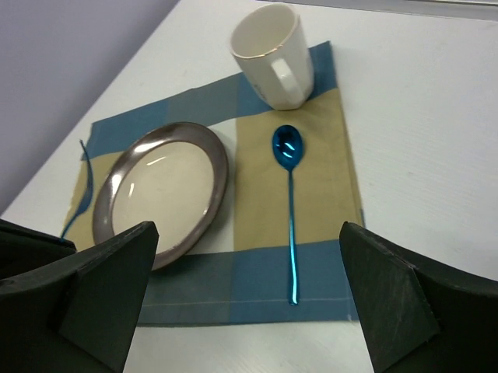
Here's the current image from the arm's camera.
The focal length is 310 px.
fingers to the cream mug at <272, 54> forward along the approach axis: 23.4 centimetres.
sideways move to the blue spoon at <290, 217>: Right by 4.9 centimetres.
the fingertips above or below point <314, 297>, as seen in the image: Above.
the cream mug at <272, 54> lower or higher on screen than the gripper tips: Higher.
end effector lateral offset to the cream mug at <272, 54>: Right by 2.6 centimetres.
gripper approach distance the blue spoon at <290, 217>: 11.8 centimetres.
